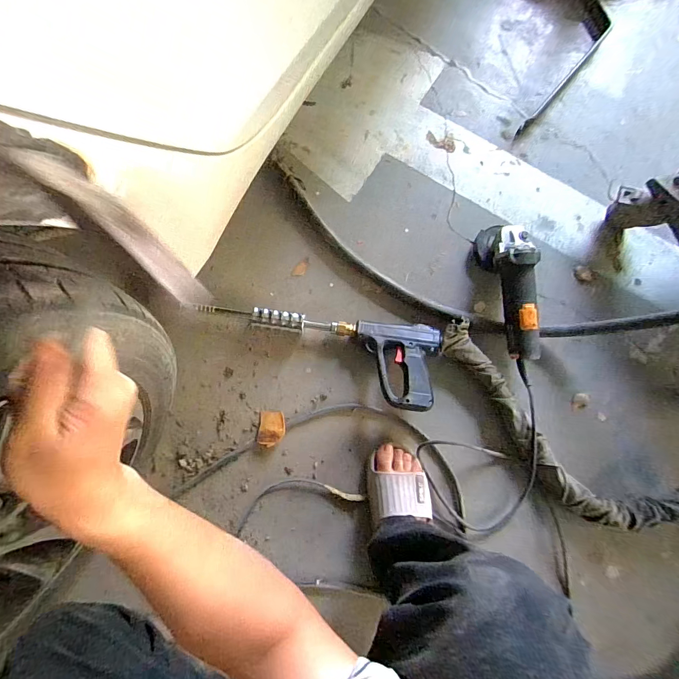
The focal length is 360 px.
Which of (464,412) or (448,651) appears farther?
(464,412)

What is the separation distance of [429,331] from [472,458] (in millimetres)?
242

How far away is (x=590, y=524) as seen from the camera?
59.4 cm

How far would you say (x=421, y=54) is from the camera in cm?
76.6

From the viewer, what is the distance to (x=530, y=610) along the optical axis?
23.8 centimetres

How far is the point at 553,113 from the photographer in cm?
72.7

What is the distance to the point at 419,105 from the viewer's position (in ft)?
2.481

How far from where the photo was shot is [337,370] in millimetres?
692

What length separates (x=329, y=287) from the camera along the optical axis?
0.729 m

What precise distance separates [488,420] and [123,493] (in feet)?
1.987

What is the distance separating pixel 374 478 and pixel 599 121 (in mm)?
798

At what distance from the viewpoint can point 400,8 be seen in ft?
2.531

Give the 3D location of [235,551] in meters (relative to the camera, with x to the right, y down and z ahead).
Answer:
(-0.090, 0.183, 0.309)

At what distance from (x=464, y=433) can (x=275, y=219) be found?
1.824ft

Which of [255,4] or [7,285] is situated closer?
[7,285]

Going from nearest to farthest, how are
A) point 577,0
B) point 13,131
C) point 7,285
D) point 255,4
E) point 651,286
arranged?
1. point 13,131
2. point 7,285
3. point 255,4
4. point 651,286
5. point 577,0

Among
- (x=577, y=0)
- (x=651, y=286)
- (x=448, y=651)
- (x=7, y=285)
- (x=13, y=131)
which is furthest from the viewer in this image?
(x=577, y=0)

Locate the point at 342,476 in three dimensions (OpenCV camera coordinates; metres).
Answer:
(0.005, 0.249, 0.654)

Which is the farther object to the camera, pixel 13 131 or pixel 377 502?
pixel 377 502

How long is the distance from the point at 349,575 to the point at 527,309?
0.552m

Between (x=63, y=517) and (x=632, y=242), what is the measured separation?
3.031 ft

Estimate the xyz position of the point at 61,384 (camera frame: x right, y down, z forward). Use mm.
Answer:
(-164, 27, 211)

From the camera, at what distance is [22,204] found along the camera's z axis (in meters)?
0.199
